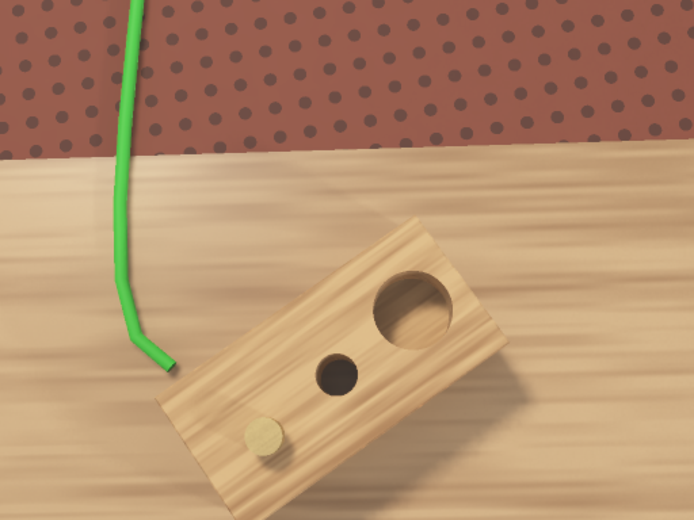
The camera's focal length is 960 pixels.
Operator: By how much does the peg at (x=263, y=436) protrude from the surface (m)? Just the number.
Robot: 0.008
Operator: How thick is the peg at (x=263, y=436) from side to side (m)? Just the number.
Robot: 0.011
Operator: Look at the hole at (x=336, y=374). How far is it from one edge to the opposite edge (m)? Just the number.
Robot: 0.012
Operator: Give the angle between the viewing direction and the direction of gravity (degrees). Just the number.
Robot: 10
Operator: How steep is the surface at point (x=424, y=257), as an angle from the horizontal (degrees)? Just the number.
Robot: 0
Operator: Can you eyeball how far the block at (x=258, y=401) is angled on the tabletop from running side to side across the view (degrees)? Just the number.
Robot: 35
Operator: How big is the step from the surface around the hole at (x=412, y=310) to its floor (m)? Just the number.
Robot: 0.016
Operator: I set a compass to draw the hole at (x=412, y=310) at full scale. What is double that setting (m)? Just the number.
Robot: 0.023
